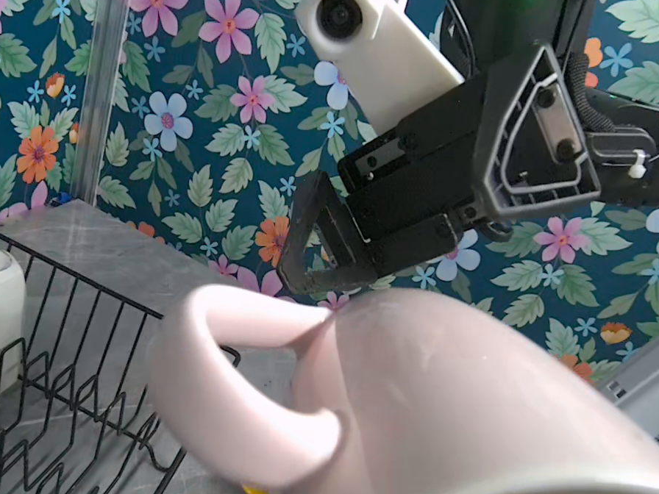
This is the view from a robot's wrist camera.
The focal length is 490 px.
the surface at x=342, y=214 camera depth (mm): 282
the surface at x=442, y=452 depth (mm): 69
camera depth of the surface at x=104, y=212 (mm): 820
estimated depth of the surface at x=388, y=137 (mm): 272
depth to the surface at x=479, y=284 (mm): 775
